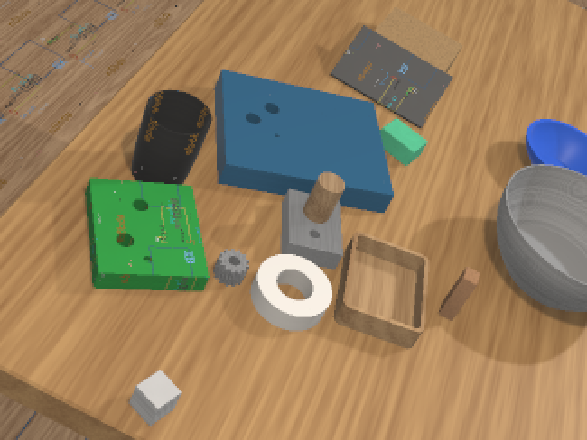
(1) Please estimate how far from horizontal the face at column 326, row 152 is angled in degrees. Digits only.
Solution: 0
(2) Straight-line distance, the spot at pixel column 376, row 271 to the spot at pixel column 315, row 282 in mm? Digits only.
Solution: 79
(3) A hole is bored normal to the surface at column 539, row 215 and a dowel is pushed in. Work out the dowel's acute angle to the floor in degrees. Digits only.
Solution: 36
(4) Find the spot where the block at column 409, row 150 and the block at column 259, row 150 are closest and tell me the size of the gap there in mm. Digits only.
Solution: 6
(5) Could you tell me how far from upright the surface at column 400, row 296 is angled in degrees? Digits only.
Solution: 90
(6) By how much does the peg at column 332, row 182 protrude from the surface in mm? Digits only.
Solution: 40
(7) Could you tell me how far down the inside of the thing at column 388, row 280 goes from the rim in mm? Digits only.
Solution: 19
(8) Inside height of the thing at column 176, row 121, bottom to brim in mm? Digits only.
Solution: 72
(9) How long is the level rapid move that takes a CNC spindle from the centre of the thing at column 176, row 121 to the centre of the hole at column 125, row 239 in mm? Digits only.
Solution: 106
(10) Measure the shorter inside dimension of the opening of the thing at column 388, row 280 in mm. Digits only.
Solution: 65
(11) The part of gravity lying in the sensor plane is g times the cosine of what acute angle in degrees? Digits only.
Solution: 43
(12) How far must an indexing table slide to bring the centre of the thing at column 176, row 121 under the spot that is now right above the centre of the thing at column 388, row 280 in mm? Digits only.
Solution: 223
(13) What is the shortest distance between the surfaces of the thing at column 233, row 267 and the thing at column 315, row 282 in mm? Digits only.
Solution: 8
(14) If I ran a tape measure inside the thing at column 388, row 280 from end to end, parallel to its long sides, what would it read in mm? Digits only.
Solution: 84
